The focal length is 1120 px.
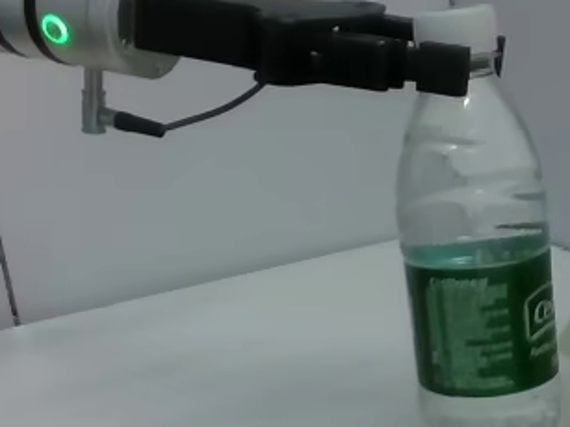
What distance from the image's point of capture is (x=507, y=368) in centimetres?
45.1

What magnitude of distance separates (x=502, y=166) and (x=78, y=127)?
499mm

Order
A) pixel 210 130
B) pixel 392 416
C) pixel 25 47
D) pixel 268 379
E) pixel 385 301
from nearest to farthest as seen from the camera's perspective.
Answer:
1. pixel 25 47
2. pixel 392 416
3. pixel 268 379
4. pixel 385 301
5. pixel 210 130

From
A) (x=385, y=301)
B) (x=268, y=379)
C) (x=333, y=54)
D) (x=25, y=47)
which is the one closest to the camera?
(x=333, y=54)

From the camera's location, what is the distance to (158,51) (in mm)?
490

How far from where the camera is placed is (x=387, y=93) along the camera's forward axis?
3.142ft

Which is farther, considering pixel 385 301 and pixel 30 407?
pixel 385 301

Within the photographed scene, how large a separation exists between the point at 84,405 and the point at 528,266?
13.24 inches

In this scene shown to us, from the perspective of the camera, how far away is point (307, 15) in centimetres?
45.6

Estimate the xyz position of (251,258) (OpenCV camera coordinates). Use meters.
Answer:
(-0.028, 0.038, 0.943)

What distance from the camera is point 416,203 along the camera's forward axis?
1.494 ft

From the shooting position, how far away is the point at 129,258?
90.9 cm

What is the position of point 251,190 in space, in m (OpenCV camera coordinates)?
(-0.027, -0.019, 0.932)

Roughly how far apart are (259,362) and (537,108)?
31.9 cm

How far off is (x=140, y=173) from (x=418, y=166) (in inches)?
18.73

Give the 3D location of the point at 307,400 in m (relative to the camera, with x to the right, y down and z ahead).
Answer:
(0.013, 0.107, 0.641)

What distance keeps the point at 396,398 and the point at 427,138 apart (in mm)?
220

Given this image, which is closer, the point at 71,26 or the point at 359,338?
the point at 71,26

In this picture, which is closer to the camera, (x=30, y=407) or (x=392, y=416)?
(x=392, y=416)

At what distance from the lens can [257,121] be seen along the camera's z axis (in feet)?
3.031

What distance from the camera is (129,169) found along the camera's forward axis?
0.896 m

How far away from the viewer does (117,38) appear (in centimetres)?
49.3

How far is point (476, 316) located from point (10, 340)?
479 mm
